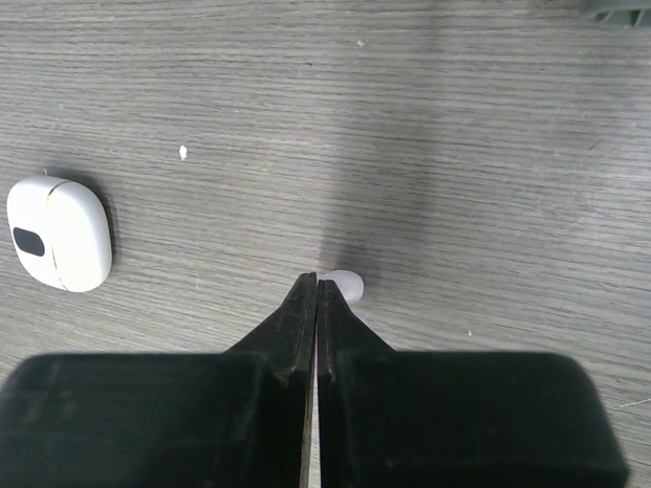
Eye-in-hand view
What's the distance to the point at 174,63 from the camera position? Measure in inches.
It's about 6.0 inches away.

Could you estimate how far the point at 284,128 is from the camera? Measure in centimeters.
Around 14.8 centimeters.

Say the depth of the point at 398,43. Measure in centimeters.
It's roughly 12.6 centimeters from the lens.

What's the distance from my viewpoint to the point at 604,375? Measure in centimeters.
14.8 centimeters or so.

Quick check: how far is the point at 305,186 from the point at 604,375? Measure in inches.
Looks like 5.1 inches.

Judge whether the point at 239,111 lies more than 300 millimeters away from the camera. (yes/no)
No.

